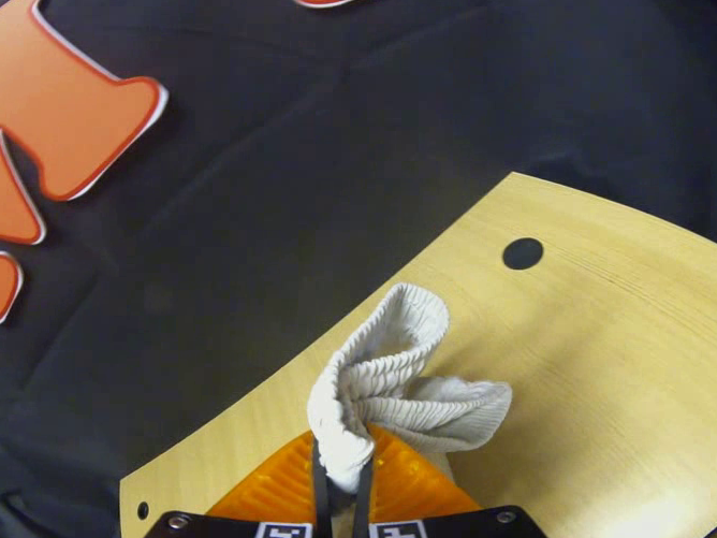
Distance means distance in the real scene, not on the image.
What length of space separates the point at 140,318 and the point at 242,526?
1.394ft

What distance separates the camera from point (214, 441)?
36.0 centimetres

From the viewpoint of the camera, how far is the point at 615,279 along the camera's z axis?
0.225 m

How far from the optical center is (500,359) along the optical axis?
0.806 ft

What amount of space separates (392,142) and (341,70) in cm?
13.2

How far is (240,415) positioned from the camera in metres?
0.381

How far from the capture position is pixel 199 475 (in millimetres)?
317

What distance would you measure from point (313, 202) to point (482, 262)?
22.5 centimetres

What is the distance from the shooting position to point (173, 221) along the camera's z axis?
367mm

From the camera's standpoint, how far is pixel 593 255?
0.257m

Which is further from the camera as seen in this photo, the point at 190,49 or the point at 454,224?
the point at 454,224

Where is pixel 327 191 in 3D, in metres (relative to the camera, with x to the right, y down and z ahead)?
(-0.039, -0.114, 0.433)

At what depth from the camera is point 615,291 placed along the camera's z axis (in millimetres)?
218

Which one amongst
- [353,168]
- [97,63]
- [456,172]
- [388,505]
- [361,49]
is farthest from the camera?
[456,172]

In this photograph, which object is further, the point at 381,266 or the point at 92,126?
the point at 381,266

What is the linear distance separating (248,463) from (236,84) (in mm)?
467

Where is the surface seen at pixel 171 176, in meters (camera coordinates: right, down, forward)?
(-0.211, -0.122, 0.337)

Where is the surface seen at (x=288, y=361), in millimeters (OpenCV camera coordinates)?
(-90, 136, 424)

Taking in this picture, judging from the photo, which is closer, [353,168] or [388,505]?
[388,505]

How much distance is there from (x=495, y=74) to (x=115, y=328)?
0.696 metres

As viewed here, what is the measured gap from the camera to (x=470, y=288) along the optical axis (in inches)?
12.71

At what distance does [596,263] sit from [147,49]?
498 mm

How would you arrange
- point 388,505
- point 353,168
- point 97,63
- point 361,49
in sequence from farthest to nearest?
1. point 353,168
2. point 361,49
3. point 97,63
4. point 388,505
